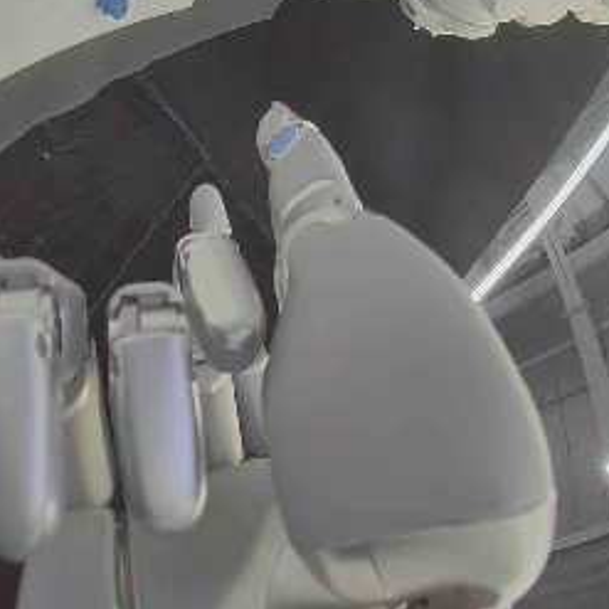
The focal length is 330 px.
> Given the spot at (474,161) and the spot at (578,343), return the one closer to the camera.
spot at (474,161)
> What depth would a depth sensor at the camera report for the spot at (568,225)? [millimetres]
2654
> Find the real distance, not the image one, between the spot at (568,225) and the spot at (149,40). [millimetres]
3674
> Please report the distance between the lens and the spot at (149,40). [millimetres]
306
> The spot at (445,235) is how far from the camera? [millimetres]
1262
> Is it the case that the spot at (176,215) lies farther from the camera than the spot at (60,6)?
yes
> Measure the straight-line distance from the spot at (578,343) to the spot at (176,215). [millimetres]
2545
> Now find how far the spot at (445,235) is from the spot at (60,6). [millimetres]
1336
